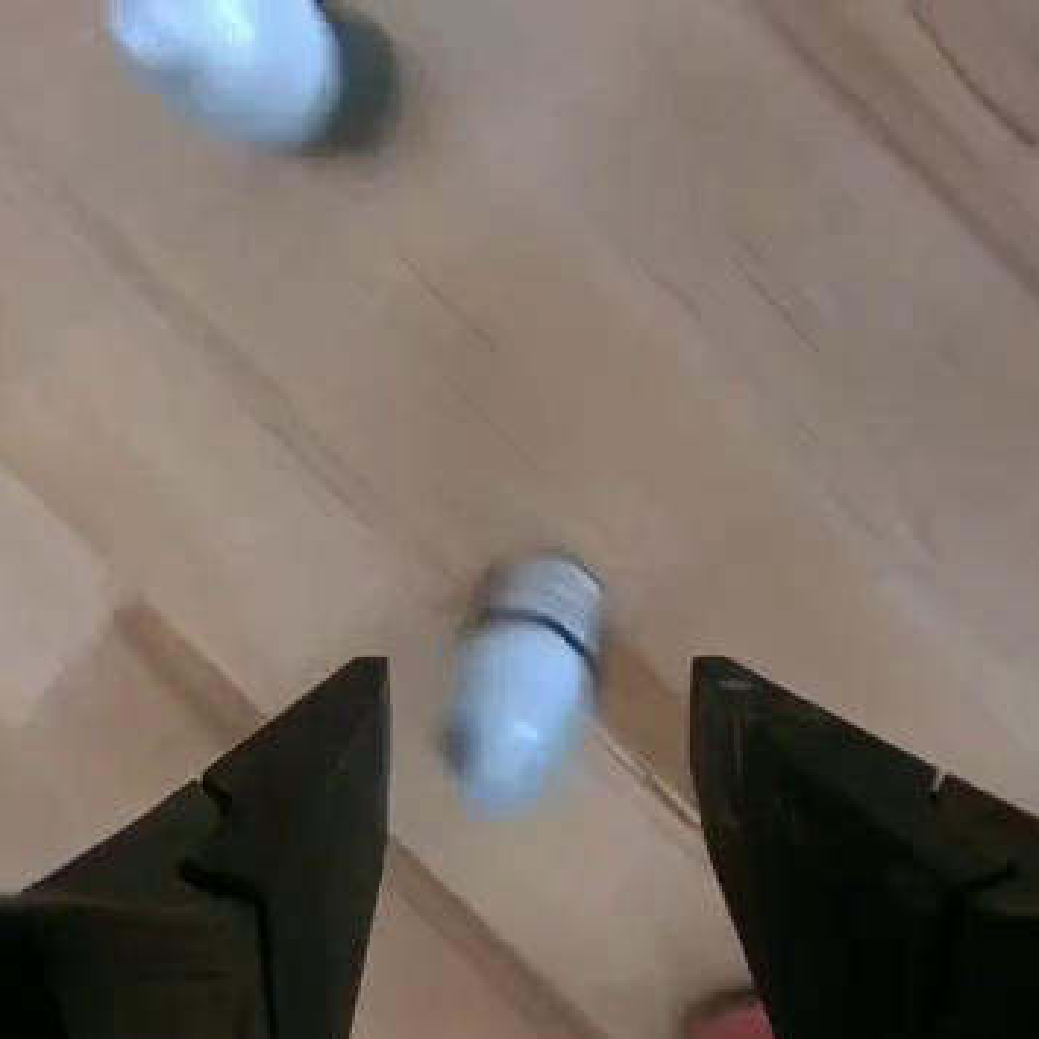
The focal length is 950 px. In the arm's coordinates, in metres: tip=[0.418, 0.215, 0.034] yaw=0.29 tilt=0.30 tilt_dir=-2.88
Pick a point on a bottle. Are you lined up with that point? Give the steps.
Bottle: at (518, 720)
Spot straight below the gripper: (550, 693)
Offset right in the image ≈ -0.001 m
Offset up in the image ≈ 0.002 m
Image right, in the arm's axes = (cos(yaw), sin(yaw)) = (cos(0.29), sin(0.29)) = (0.958, 0.286)
Image up, in the arm's axes = (-sin(yaw), cos(yaw)) = (-0.286, 0.958)
Move = offset right · image right + offset up · image up = -0.001 · (0.958, 0.286) + 0.002 · (-0.286, 0.958) = (-0.002, 0.002) m
Goal = tip + move = (0.418, 0.215) + (-0.002, 0.002) = (0.416, 0.217) m
Length of the move = √((-0.002)² + 0.002²) = 0.003 m
Lined up (within 0.02 m)? 0.003 < 0.02, so yes
